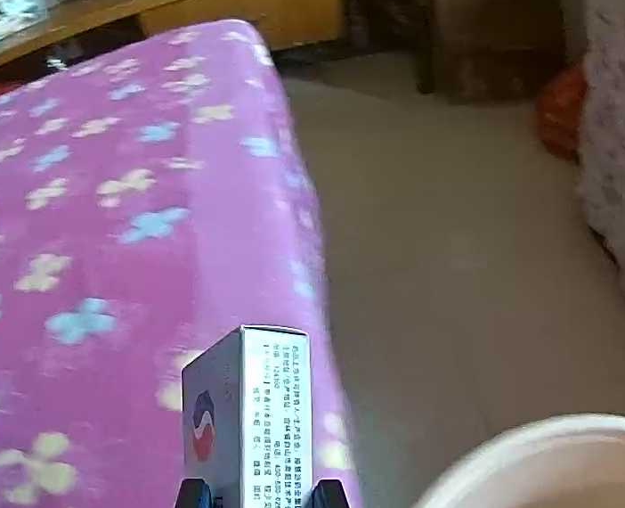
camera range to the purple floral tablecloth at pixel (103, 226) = 377 millimeters
